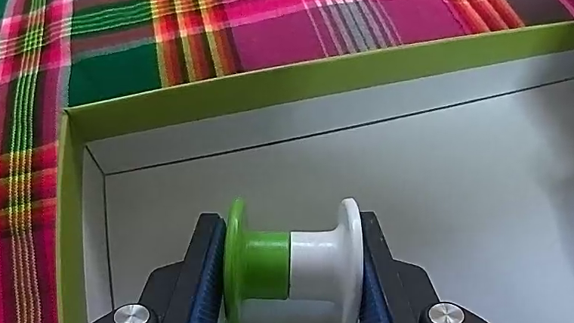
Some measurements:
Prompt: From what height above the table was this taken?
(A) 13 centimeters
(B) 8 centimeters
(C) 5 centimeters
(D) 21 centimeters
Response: A

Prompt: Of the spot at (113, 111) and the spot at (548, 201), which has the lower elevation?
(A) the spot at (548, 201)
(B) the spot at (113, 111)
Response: A

